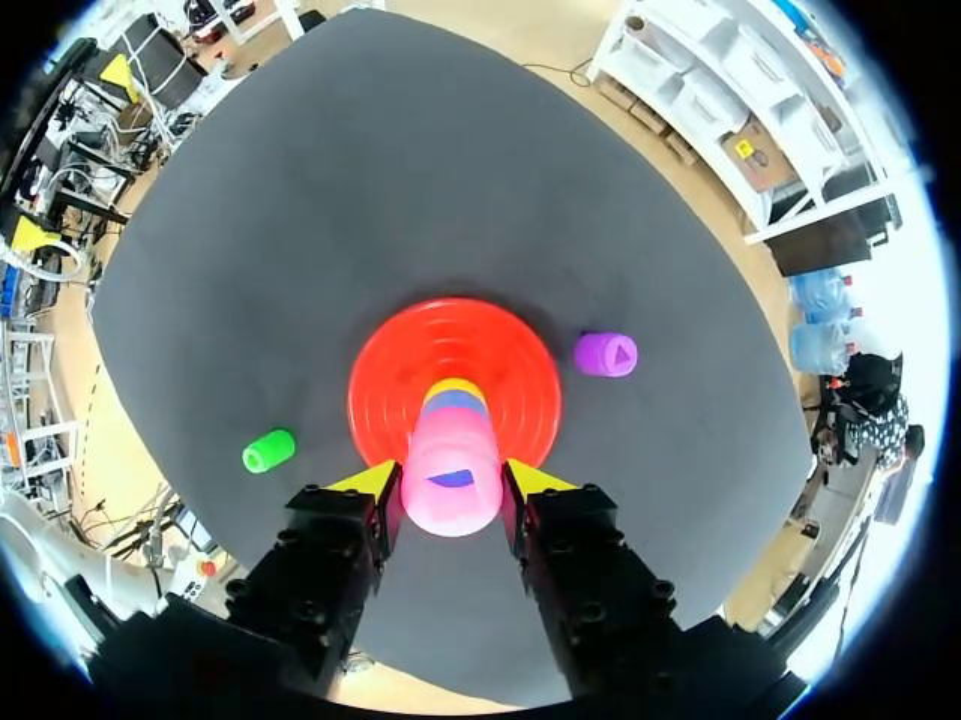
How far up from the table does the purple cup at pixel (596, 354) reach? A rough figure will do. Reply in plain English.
Its top is 2 inches up.
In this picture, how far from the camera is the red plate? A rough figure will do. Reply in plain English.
About 9 inches from the camera.
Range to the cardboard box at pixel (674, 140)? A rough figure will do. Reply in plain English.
I'd say 36 inches.
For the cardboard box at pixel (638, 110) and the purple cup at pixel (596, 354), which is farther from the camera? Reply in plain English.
I'd go with the cardboard box.
